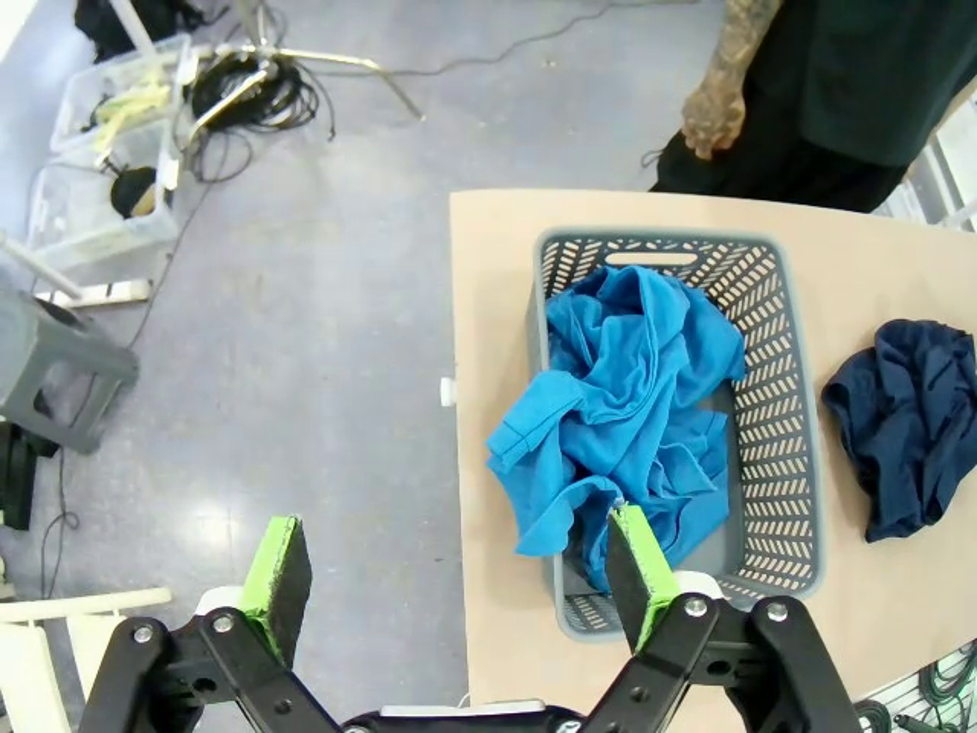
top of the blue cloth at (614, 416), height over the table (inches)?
5.2
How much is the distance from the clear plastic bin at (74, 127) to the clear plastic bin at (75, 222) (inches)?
16.5
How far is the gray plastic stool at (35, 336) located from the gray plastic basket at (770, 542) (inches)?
55.2
